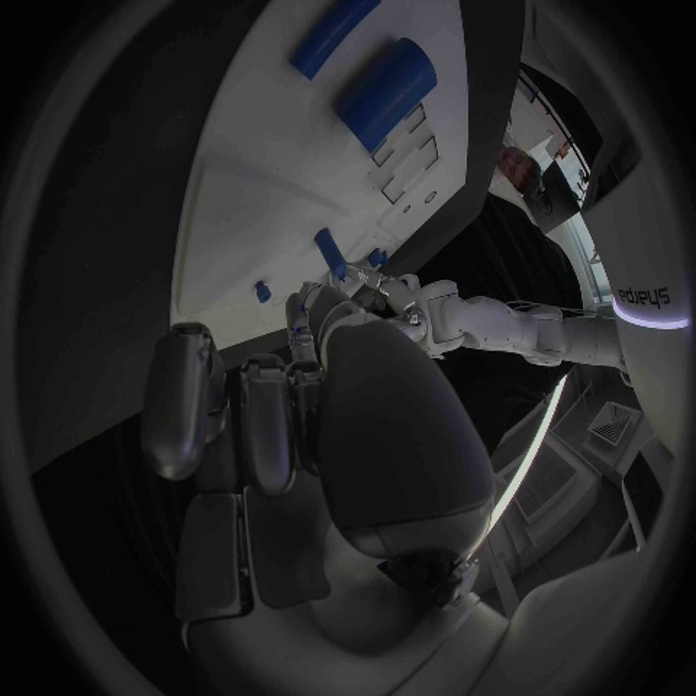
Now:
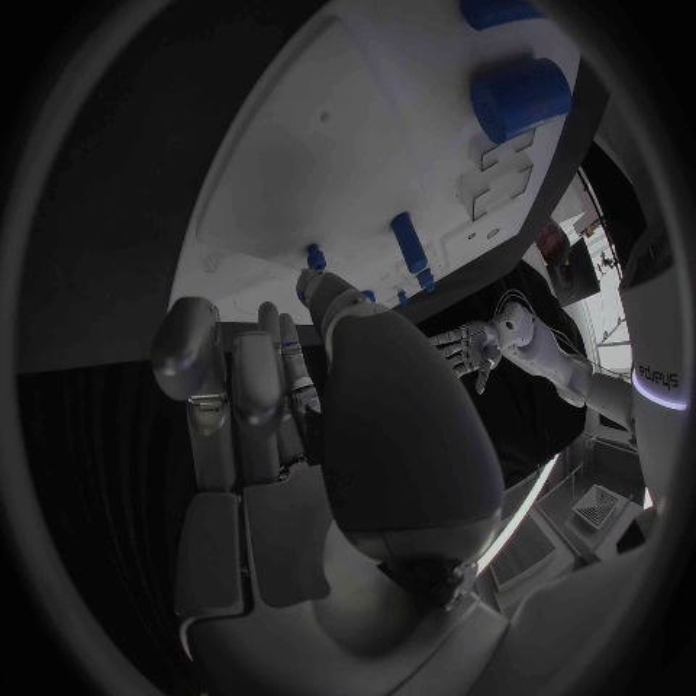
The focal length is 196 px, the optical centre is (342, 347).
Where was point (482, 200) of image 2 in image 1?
[392, 187]
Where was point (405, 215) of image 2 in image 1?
[324, 230]
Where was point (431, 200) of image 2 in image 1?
[348, 204]
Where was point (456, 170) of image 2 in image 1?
[360, 173]
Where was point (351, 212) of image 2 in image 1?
[278, 251]
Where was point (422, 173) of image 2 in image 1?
[328, 192]
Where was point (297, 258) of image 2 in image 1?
[252, 294]
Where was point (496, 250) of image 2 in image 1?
[447, 205]
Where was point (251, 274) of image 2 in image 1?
[224, 314]
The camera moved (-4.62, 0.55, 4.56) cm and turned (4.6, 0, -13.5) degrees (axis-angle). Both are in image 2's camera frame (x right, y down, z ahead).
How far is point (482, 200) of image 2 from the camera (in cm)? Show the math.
Match in image 1: (392, 187)
Lens distortion: too large to triangulate
Depth: about 12.6 cm
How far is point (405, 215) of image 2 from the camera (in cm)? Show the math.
Match in image 1: (324, 230)
Lens distortion: too large to triangulate
Depth: about 13.3 cm
